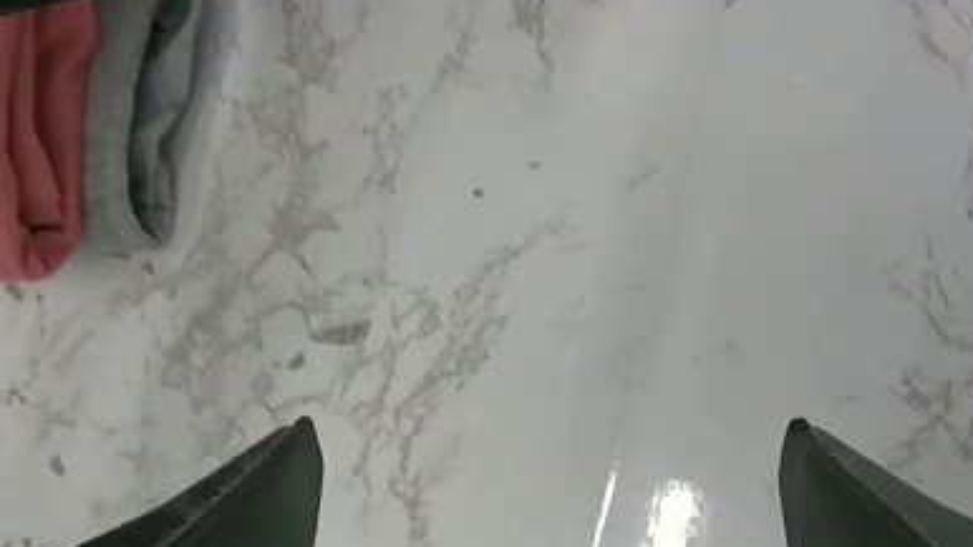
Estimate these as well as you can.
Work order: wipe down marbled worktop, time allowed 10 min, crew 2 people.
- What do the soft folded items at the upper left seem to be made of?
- Fabric
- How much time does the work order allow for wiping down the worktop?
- 10 min
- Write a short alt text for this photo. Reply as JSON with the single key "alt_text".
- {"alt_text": "Wrist camera view of a shiny white marbled surface with folded cloth in the top left corner and two dark gripper fingertips at the bottom."}
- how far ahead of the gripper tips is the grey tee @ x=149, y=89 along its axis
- 249 millimeters
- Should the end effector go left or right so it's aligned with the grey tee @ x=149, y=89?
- left
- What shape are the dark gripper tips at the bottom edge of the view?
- They taper to blunt, rounded points that angle in towards each other.
